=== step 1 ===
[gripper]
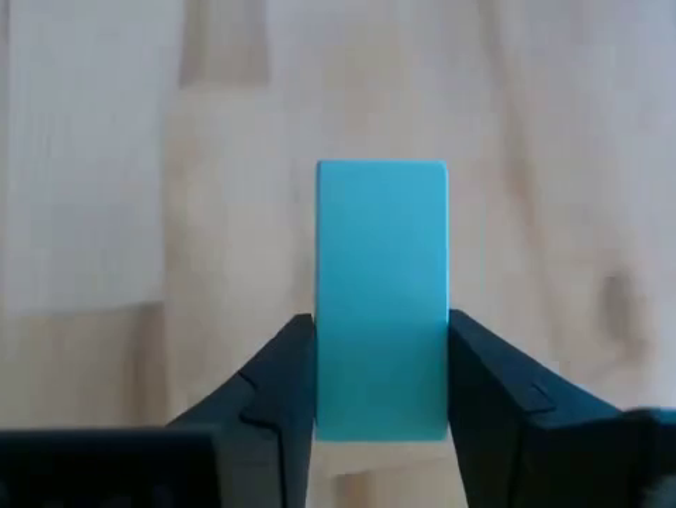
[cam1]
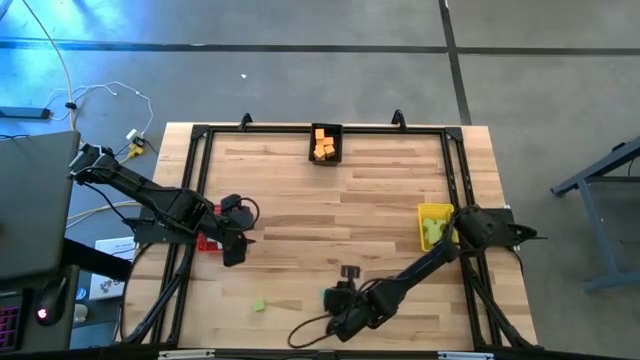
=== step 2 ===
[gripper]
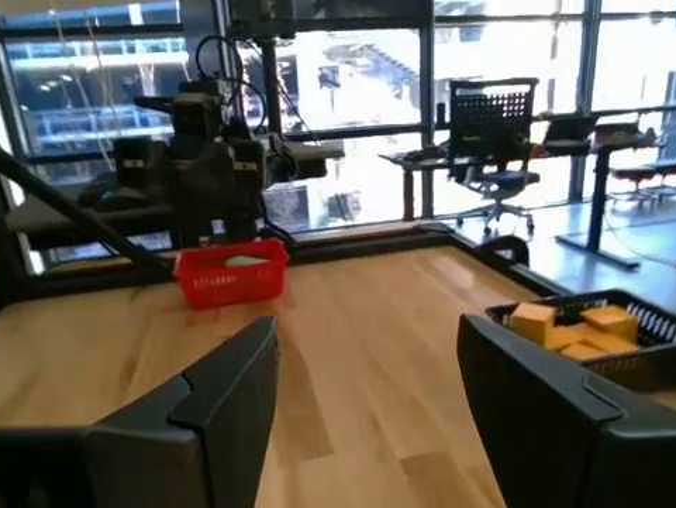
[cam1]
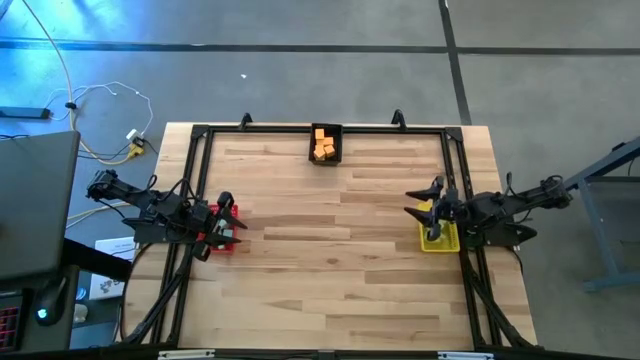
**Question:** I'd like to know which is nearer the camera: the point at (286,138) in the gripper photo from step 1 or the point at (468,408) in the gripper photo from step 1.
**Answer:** the point at (468,408) in the gripper photo from step 1

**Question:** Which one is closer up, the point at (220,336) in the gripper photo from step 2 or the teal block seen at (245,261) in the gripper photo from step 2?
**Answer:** the point at (220,336) in the gripper photo from step 2

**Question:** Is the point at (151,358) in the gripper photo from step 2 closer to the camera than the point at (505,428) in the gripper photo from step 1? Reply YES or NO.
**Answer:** NO

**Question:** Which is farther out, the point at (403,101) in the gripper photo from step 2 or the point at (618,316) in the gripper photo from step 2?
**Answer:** the point at (403,101) in the gripper photo from step 2

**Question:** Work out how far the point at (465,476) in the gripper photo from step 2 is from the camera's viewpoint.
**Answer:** 12.7 inches

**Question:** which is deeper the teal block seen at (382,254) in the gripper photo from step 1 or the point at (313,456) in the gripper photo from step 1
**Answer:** the point at (313,456) in the gripper photo from step 1

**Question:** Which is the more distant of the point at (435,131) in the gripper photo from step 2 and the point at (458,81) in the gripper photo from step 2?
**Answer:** the point at (435,131) in the gripper photo from step 2

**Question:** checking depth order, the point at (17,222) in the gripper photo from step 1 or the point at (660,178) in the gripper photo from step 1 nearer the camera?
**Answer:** the point at (17,222) in the gripper photo from step 1

